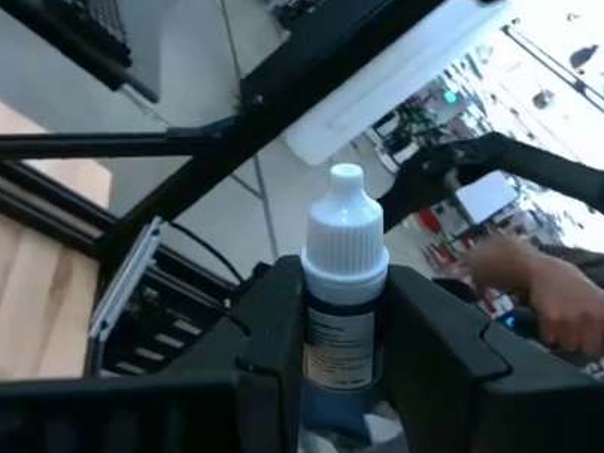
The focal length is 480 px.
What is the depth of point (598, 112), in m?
4.105
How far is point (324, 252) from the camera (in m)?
0.092
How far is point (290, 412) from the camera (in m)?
0.078
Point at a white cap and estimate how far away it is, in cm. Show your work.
Position in the image: (345, 257)
Edge pixels: (307, 234), (382, 234)
Size in pixels = 382 − 307 = 75 px
True size ≈ 1.4 cm
Depth = focal length × true size / size in pixels = 480 × 1.4 / 75 = 9.0 cm
